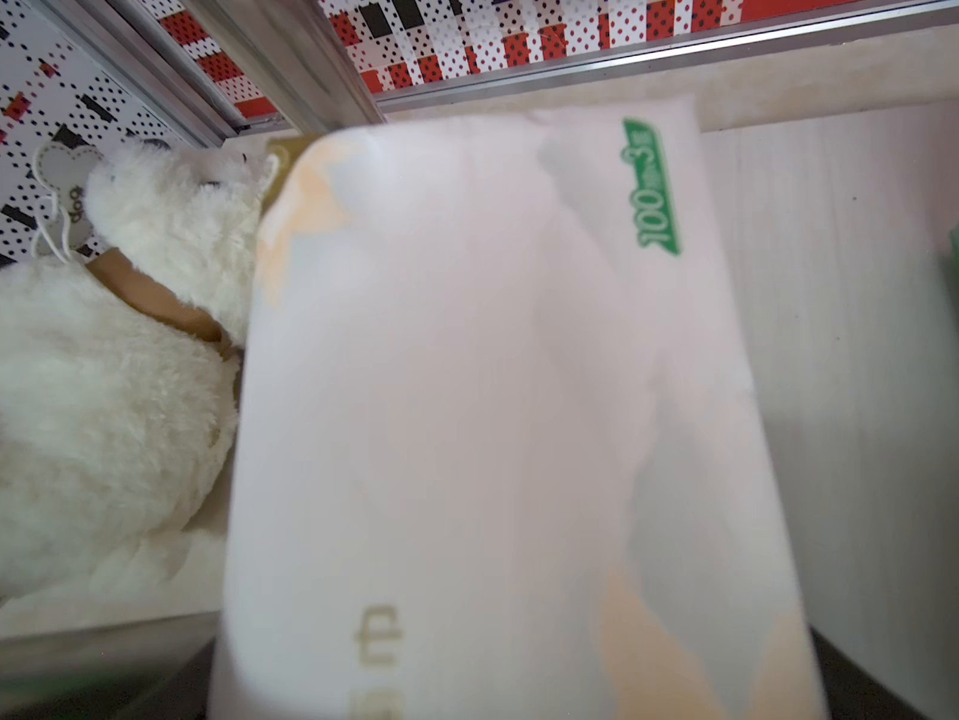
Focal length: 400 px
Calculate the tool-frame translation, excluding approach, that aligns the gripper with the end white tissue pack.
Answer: Right by 0.6 centimeters and up by 7.2 centimeters
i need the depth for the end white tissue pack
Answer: 6.7 centimeters
